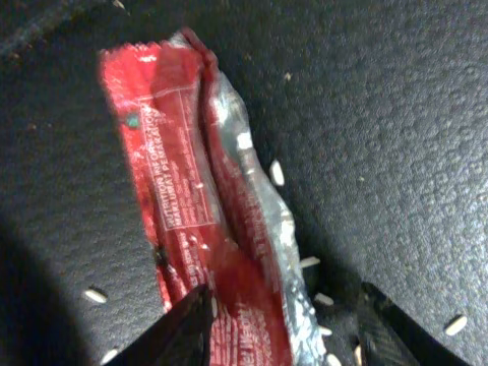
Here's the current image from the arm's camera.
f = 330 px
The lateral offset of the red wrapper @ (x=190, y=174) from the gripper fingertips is 24 mm left.
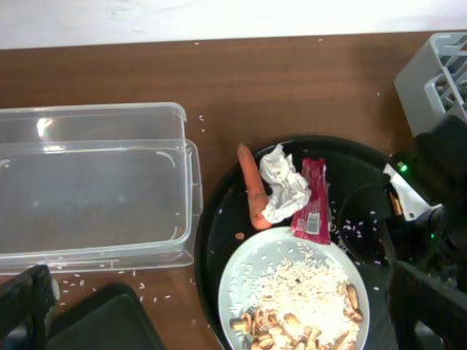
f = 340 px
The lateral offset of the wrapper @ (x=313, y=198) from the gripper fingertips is 126 mm right.
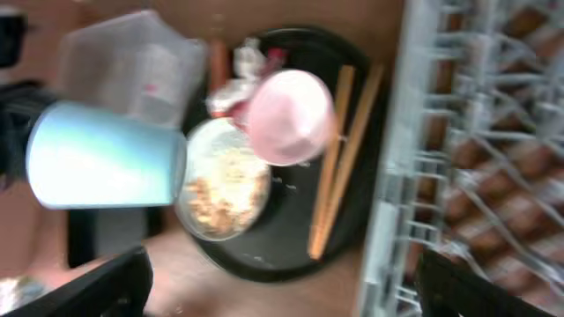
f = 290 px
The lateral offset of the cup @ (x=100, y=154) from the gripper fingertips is 134 mm left.
